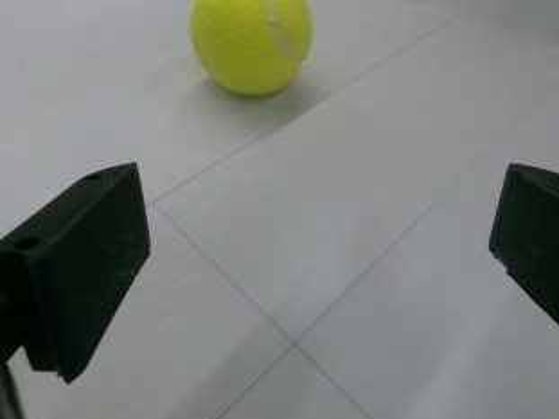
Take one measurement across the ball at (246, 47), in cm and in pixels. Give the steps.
Physical size ~ 6.2 cm
Edge pixels: (193, 47), (310, 47)
Size in the image = 310 - 193 = 117 px
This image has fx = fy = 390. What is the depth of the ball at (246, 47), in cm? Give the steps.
Distance = focal length * physical size / size in the image = 390 * 6.2 / 117 = 20.7 cm
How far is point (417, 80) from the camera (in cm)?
24.7
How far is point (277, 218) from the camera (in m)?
0.174
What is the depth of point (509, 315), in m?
0.147
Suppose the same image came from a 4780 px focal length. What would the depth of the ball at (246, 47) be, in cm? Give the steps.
Distance = focal length * physical size / size in the image = 4780 * 6.2 / 117 = 253.3 cm
